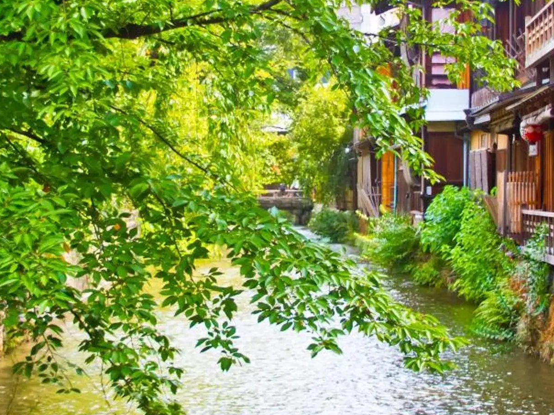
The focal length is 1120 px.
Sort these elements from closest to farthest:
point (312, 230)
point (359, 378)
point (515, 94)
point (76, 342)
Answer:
point (359, 378)
point (76, 342)
point (515, 94)
point (312, 230)

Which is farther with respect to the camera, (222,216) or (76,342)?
(76,342)

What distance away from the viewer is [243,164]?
1720 centimetres

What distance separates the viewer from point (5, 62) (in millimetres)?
8094

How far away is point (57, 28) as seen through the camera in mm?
7934

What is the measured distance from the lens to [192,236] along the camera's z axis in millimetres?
9578

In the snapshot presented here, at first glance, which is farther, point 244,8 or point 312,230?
point 312,230

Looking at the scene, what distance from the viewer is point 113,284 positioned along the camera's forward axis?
918cm

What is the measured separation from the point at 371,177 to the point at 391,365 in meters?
29.6

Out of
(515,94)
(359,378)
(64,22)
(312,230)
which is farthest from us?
(312,230)

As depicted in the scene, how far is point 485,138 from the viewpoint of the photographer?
106ft

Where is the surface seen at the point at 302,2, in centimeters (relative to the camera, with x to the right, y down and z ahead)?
(20, -162, 881)

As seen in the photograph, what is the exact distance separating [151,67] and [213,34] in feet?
2.48

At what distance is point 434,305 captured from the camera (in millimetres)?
24539

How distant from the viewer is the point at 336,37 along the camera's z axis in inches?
344

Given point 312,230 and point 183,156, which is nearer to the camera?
point 183,156

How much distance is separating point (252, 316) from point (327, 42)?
53.5ft

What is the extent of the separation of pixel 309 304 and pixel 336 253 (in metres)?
0.73

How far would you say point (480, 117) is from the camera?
30195 millimetres

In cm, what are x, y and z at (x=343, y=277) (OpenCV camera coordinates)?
(53, 55, 895)

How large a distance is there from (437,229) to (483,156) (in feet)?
19.9

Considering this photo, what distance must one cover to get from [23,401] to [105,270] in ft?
21.7

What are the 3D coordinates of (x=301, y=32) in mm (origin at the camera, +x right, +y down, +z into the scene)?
(206, -1466, 9346)
